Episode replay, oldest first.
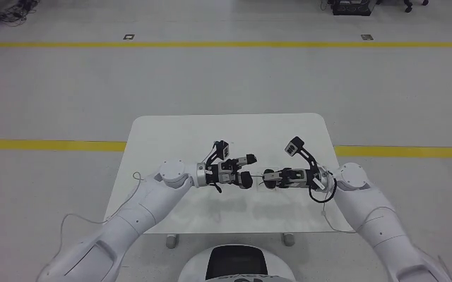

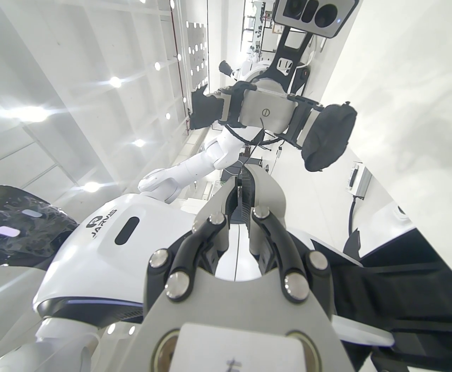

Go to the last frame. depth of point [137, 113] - 499 centimetres.
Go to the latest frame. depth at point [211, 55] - 620 centimetres.
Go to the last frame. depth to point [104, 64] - 403 centimetres.
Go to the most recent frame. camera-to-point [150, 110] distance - 549 centimetres.
